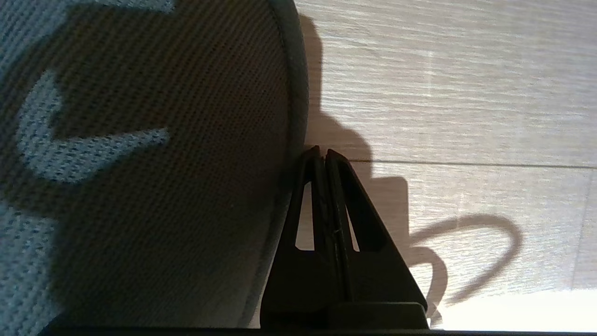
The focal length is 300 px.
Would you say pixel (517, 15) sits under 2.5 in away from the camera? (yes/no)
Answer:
no
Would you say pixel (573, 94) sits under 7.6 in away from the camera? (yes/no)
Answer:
yes
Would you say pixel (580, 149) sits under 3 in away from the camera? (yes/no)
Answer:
no
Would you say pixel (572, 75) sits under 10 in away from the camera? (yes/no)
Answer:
yes
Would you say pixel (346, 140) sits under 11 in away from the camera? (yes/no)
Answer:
yes
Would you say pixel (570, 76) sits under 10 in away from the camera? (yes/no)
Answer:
yes
